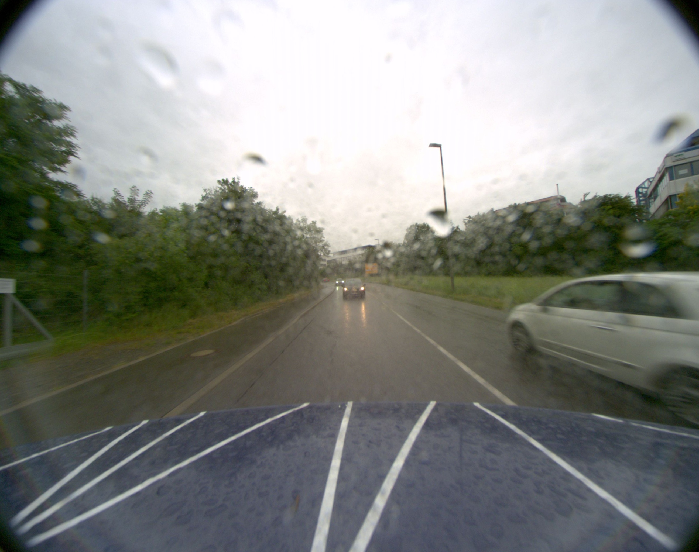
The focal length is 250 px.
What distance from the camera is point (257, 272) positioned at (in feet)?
50.2

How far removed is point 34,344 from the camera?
6.24 meters

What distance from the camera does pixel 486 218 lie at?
35.1 m

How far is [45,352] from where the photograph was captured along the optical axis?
5.51m

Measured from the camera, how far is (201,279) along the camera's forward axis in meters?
9.53

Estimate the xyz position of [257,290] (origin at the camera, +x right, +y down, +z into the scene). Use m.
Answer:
(-5.51, 0.67, 14.46)

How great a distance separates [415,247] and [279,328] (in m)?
59.5

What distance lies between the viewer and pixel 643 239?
20.9m

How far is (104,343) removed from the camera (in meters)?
6.71

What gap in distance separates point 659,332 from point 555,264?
104 feet

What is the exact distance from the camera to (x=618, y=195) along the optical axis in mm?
25062

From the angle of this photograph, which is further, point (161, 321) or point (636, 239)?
point (636, 239)

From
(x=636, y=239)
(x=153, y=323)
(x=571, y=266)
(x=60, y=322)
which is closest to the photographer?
(x=153, y=323)

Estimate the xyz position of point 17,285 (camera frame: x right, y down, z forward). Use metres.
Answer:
(-10.25, 0.22, 7.56)

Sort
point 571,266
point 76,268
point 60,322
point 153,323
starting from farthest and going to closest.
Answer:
point 571,266, point 76,268, point 60,322, point 153,323

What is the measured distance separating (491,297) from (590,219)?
2458 cm

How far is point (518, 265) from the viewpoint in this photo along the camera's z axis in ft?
101

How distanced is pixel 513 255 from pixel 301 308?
94.3ft

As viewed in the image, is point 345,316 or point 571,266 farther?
point 571,266

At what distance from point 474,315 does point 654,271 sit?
24894 mm

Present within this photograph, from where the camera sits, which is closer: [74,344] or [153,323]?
[74,344]

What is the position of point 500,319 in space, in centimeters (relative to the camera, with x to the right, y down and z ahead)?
(535, 144, 875)

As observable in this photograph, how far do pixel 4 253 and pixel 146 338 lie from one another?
21.2ft
